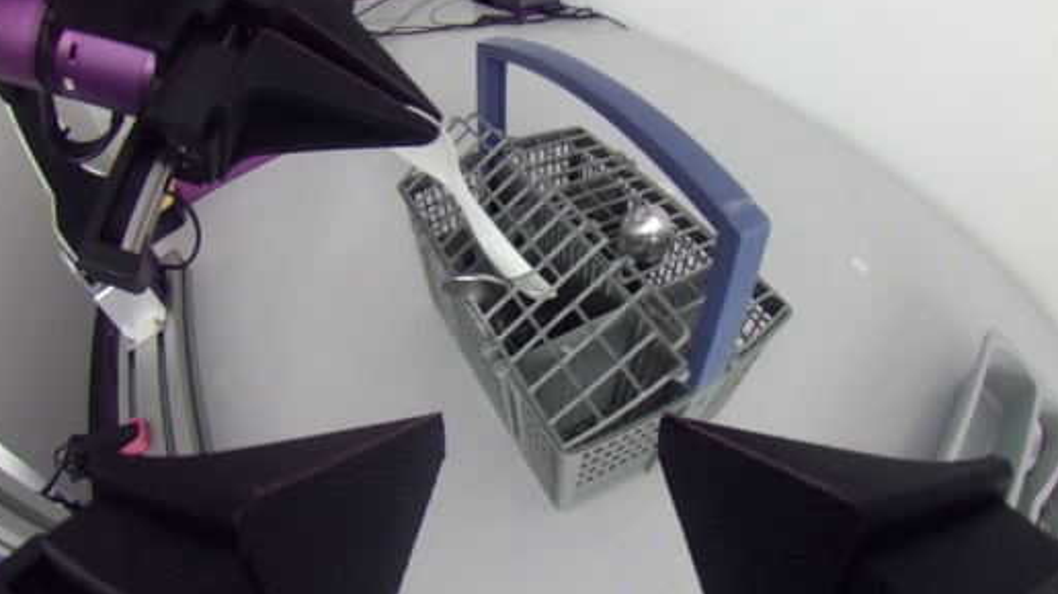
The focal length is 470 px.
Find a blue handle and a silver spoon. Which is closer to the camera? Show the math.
Blue handle: at (628, 123), depth ≈ 16.7 cm
Silver spoon: at (642, 230), depth ≈ 23.7 cm
Comparison: 16.7 < 23.7
Answer: blue handle
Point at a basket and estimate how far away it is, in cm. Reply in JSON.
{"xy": [618, 371], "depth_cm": 20.6}
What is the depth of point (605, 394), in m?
0.204
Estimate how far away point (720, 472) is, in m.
0.079
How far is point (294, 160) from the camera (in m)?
0.533
